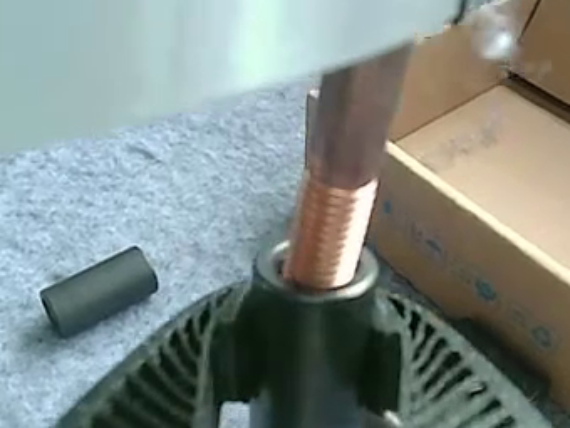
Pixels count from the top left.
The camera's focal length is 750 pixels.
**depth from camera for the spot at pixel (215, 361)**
Its depth is about 4.4 in.

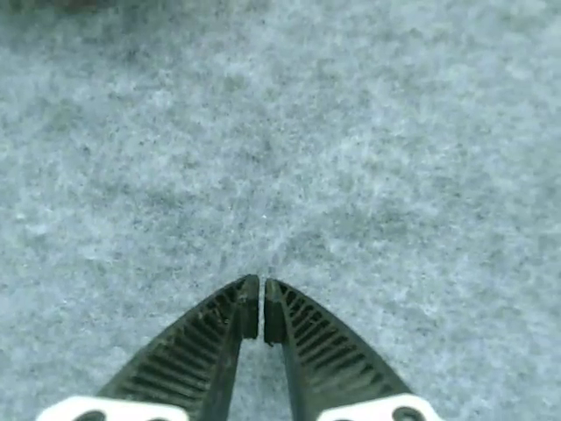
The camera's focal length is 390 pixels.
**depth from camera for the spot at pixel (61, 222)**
Its depth is about 5.8 in.

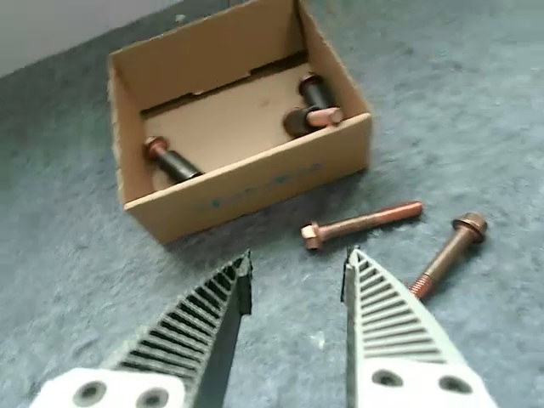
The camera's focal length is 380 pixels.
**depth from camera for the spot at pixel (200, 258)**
Its depth is about 9.9 in.

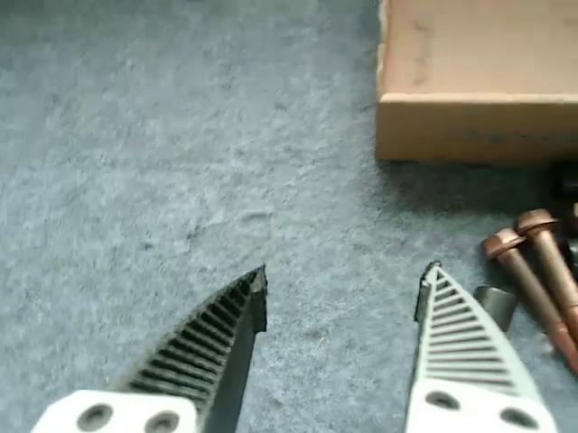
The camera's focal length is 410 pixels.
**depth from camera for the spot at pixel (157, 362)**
Its depth is about 3.5 in.

